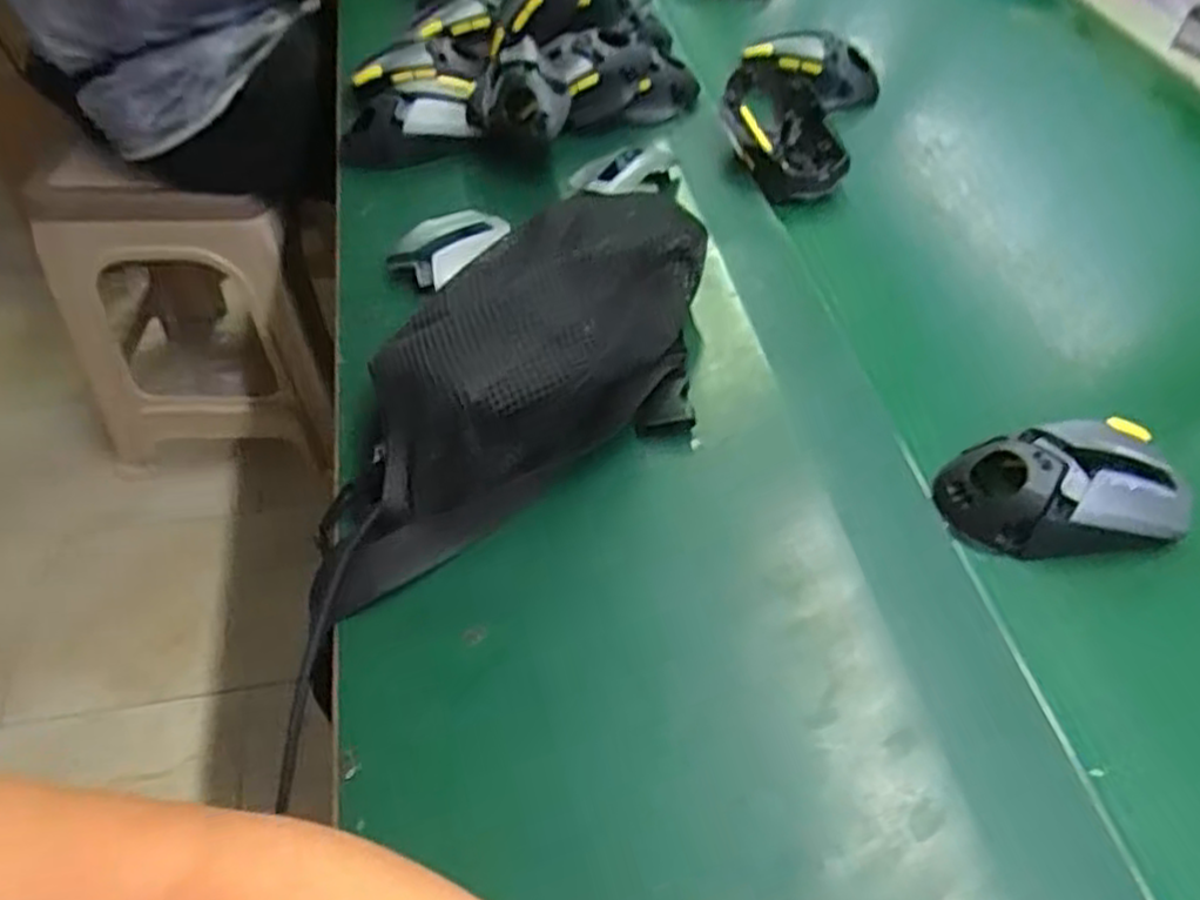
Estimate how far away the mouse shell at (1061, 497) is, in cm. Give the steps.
Endpoints: (935, 507), (1186, 482)
Real span: about 12.6 cm
Span in the image = sqrt((1186 - 935)^2 + (507 - 482)^2) = 252 px
Focal length: about 870 px
Distance from the camera = focal length * real span / span in the image = 870 * 12.6 / 252 = 43.5 cm
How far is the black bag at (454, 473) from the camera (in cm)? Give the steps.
Endpoints: (674, 199), (280, 813)
Real span: about 38.6 cm
Span in the image = sqrt((674 - 280)^2 + (813 - 199)^2) = 730 px
Distance from the camera = focal length * real span / span in the image = 870 * 38.6 / 730 = 46.0 cm
